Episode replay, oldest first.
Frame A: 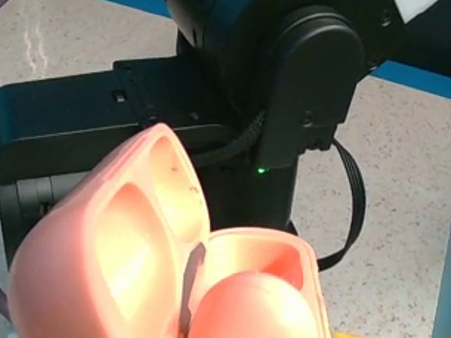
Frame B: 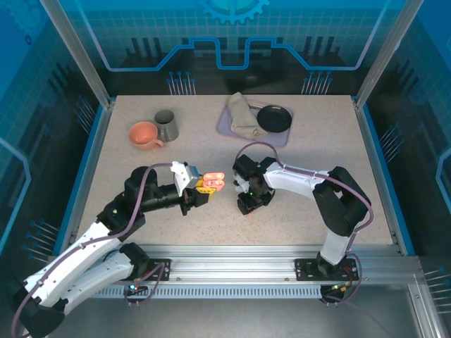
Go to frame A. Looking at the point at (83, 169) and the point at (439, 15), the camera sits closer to the point at (83, 169).
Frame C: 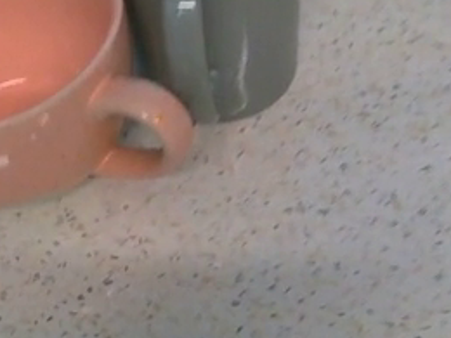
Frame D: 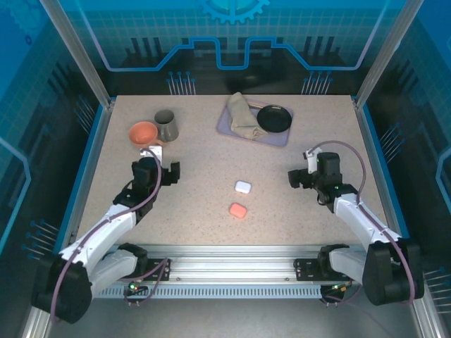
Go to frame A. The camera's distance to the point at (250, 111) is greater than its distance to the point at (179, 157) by nine centimetres.
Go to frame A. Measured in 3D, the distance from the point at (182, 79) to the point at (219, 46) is five centimetres.
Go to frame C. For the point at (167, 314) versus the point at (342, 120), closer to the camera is the point at (167, 314).
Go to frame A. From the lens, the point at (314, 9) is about seventeen centimetres away.
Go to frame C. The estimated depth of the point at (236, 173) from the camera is thirty centimetres.
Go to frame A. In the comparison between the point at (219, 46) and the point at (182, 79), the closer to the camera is the point at (219, 46).
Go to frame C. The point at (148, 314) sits twenty-six centimetres from the camera.
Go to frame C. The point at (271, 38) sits twenty-nine centimetres from the camera.
